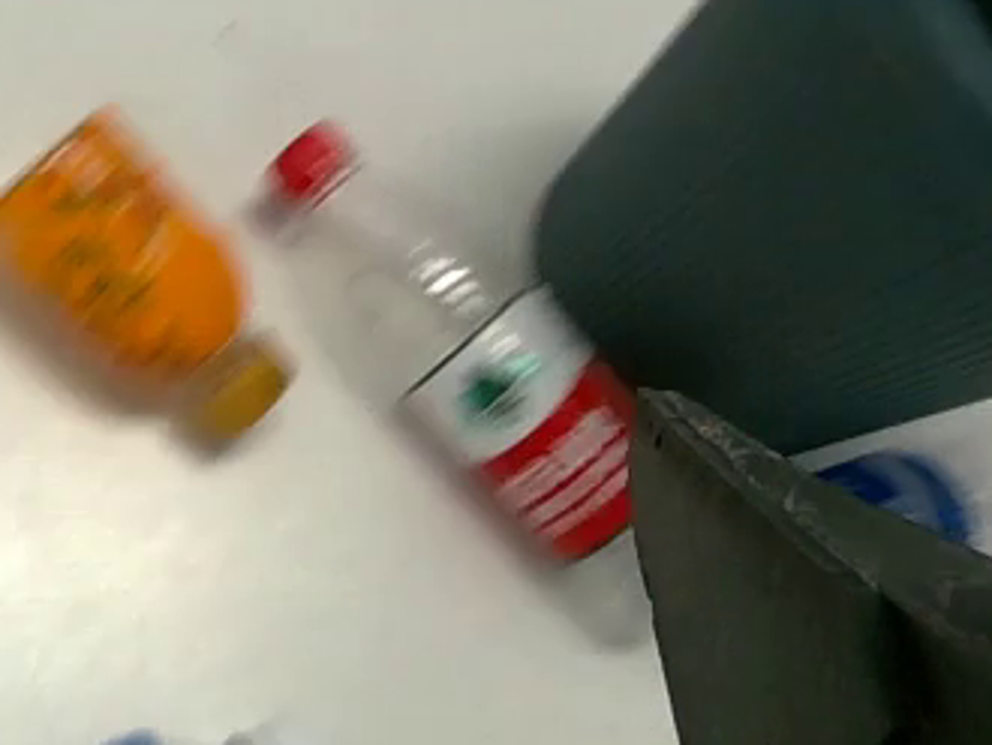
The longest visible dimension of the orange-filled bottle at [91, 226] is 11.6cm.
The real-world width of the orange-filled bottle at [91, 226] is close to 5.5cm.
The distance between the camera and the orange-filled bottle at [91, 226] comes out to 38.1cm.
